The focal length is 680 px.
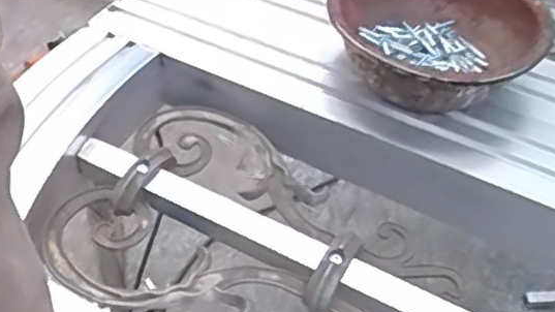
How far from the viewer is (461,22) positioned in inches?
26.97

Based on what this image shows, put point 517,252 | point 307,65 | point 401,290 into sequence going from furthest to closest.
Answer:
point 307,65, point 517,252, point 401,290

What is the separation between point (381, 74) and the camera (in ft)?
1.955

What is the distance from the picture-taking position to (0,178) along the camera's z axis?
0.268m

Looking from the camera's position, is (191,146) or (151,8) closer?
(191,146)

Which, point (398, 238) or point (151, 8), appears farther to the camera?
point (151, 8)

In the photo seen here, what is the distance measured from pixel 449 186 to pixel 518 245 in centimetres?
7.8

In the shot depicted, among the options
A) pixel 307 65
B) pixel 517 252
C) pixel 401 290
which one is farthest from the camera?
pixel 307 65

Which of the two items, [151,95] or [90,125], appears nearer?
[90,125]

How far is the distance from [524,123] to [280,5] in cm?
28.6

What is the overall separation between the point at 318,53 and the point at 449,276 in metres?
0.266

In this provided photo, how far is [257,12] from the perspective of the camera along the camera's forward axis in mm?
750

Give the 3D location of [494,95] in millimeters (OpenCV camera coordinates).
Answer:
(203, -57, 647)

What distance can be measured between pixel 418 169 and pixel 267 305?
2.185ft

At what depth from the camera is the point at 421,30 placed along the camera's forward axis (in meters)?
0.693

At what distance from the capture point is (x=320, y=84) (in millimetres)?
660

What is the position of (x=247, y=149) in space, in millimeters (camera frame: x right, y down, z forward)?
(-28, -6, 636)

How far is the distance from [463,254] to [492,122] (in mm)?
124

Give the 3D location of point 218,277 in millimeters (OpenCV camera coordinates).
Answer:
(-46, 95, 531)

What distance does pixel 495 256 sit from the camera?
62.0cm

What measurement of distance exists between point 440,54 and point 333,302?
0.288 meters

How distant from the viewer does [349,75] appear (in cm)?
65.5

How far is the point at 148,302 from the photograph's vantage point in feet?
1.686
